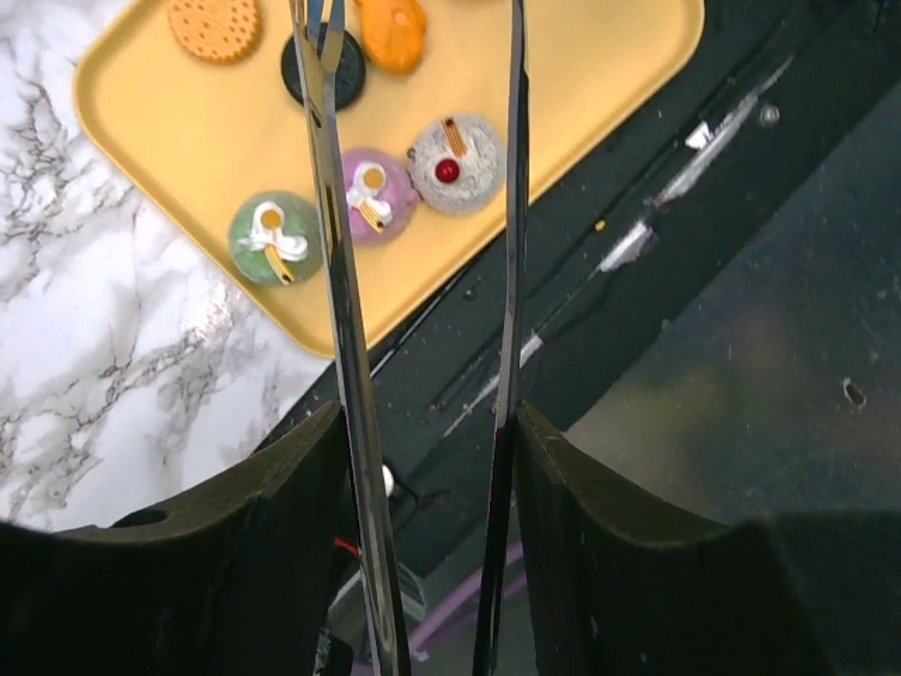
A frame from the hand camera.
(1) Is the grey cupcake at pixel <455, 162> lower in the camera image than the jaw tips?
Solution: nope
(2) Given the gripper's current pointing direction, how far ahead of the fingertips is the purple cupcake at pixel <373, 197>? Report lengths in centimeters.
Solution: 17.0
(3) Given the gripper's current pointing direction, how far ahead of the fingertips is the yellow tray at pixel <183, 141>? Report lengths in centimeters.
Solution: 21.2
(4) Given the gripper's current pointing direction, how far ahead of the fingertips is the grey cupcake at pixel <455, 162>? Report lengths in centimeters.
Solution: 18.1
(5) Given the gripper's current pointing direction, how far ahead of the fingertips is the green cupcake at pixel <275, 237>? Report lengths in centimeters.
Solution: 15.6
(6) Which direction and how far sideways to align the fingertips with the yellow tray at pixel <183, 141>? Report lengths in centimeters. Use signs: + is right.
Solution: -15.0
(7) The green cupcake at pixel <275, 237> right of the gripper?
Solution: nope
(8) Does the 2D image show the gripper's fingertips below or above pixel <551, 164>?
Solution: below
